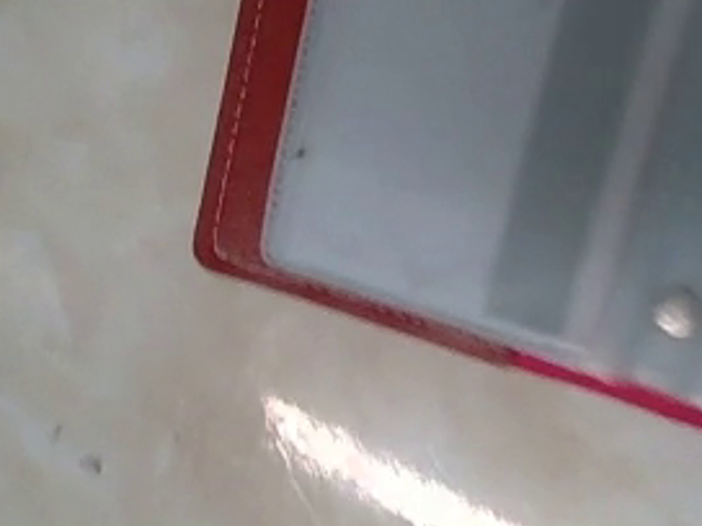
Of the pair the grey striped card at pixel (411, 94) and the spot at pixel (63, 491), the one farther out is the spot at pixel (63, 491).
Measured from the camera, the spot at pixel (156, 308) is nineteen centimetres away.
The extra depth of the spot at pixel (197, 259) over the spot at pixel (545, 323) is three centimetres.
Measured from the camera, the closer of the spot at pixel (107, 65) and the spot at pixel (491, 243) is the spot at pixel (491, 243).
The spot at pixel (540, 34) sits fifteen centimetres from the camera.
